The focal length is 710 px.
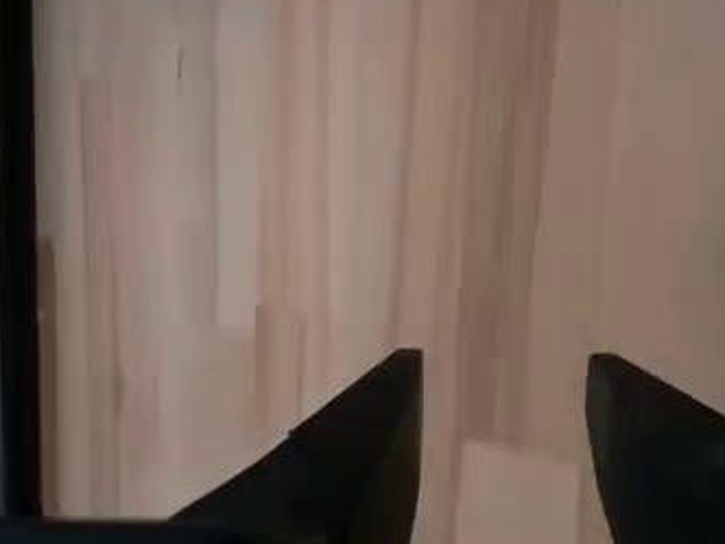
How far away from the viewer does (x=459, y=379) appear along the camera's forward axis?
9.07 inches

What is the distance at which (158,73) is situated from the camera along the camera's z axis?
31.2 centimetres

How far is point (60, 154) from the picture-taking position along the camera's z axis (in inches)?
14.25

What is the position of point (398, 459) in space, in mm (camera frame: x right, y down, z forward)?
(4, 20, 77)

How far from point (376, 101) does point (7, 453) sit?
0.281m

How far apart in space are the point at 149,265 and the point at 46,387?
11.1 cm

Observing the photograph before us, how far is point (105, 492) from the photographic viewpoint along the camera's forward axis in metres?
0.361

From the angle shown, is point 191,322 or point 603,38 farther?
point 191,322

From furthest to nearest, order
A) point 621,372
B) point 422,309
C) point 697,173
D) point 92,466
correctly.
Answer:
point 92,466
point 422,309
point 697,173
point 621,372

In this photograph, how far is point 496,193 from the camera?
216mm

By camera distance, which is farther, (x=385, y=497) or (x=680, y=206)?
(x=680, y=206)

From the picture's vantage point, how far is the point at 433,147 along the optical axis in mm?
229

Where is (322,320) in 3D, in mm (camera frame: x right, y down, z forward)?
(-14, 18, 266)

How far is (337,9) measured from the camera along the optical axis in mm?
249

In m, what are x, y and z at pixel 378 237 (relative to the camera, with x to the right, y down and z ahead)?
(0.006, -0.012, 0.246)

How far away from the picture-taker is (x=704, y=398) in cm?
18.2

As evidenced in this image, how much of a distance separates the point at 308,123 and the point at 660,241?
13.4 centimetres

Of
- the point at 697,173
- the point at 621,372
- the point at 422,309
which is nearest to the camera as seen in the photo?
the point at 621,372

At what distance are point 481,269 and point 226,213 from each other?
118 mm

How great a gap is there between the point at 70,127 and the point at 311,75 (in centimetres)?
15.3

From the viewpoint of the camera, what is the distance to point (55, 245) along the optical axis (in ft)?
1.218

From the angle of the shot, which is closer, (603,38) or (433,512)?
(603,38)

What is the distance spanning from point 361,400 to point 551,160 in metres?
0.139
